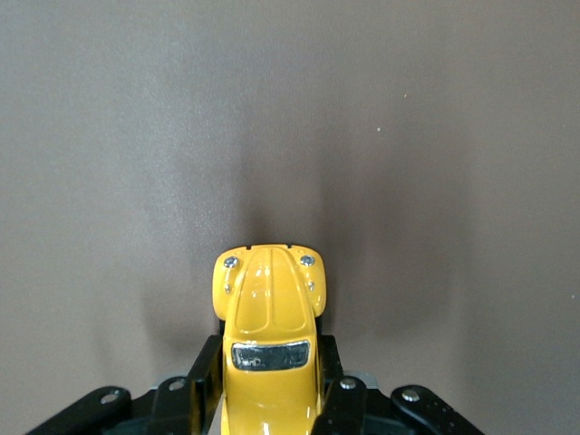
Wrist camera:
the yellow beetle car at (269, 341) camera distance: 12.7 centimeters
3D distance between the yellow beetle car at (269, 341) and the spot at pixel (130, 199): 8.4 centimeters
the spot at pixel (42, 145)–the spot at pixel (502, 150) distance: 20.2 centimeters
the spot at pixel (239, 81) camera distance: 14.8 centimeters
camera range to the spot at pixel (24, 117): 14.3 centimeters
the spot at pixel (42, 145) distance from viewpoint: 14.5 centimeters
